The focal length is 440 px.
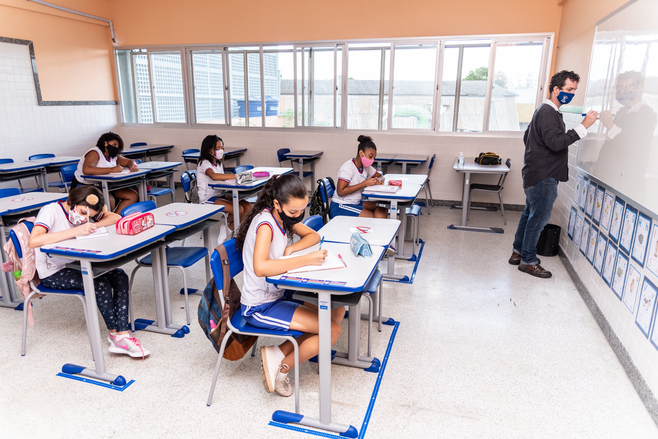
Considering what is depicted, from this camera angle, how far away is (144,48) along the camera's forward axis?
8.37 meters

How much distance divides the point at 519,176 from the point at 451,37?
95.0 inches

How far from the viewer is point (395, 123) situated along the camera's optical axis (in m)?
7.48

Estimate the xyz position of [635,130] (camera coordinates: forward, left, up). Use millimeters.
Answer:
(2836, -1970, 576)

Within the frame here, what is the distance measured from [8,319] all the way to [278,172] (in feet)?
10.6

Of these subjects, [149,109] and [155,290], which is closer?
[155,290]

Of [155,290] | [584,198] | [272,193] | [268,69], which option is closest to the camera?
[272,193]

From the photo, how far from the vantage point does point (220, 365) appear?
2365 millimetres

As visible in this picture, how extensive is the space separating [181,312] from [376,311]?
1.53m

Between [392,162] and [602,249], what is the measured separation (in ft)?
12.9

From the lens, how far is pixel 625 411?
7.72 ft

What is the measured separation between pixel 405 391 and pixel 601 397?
1092 mm

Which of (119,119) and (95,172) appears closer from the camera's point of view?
(95,172)

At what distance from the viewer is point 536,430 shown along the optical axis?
7.23 ft

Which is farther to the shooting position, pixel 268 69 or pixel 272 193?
pixel 268 69

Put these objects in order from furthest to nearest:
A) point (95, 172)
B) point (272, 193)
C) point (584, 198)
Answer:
point (95, 172) > point (584, 198) > point (272, 193)

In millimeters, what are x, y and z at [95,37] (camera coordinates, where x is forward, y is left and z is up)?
(8164, 4319, 3370)

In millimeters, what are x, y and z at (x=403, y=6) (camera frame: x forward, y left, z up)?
(6934, -1175, 3362)

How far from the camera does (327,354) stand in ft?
6.93

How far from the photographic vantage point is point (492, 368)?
2734 millimetres

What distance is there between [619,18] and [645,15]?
0.60m

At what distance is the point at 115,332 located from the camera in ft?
9.31

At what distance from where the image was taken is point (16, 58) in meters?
6.81
